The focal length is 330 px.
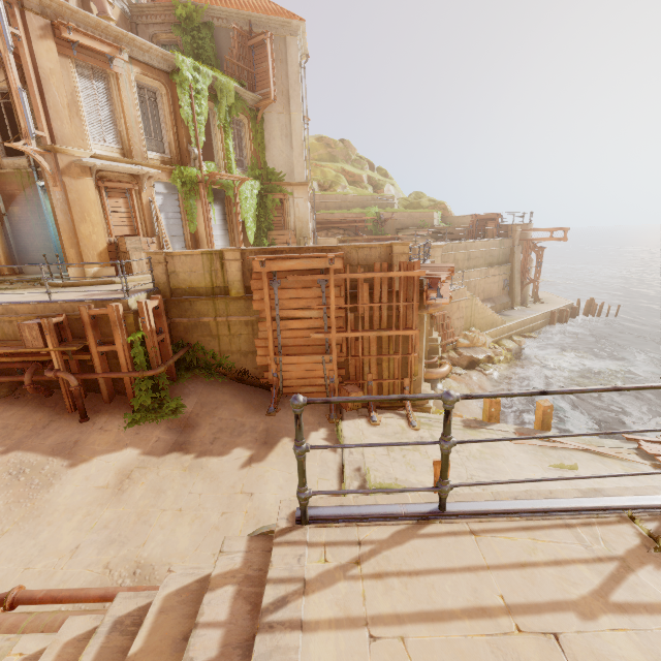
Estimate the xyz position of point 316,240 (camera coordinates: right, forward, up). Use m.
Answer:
(-1.06, 25.05, 6.85)

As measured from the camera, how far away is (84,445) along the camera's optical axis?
7953 mm

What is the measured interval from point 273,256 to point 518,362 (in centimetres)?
1918

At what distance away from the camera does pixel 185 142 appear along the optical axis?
50.5 feet

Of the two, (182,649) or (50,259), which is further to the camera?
(50,259)

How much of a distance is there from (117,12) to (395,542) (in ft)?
80.0

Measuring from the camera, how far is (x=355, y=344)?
1094 cm

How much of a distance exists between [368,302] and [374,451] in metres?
4.49

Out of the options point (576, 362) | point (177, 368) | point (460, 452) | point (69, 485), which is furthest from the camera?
point (576, 362)

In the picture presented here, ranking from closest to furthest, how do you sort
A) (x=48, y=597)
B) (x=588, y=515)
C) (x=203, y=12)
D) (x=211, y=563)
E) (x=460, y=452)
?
(x=588, y=515), (x=48, y=597), (x=211, y=563), (x=460, y=452), (x=203, y=12)

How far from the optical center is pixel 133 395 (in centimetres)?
913

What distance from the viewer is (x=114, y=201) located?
13484mm

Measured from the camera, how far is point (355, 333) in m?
10.5

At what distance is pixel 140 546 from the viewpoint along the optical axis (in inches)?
231

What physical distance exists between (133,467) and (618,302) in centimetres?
5172

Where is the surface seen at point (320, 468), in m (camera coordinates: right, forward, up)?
(-0.24, 8.00, -3.34)

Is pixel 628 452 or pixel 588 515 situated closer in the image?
pixel 588 515

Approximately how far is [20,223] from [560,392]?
2107 centimetres

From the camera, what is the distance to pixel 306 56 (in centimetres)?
2177

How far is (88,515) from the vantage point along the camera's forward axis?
21.1 feet

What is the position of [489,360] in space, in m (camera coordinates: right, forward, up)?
(9.87, 20.58, -1.90)

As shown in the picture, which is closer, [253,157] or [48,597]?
[48,597]

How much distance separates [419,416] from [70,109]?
1627 centimetres
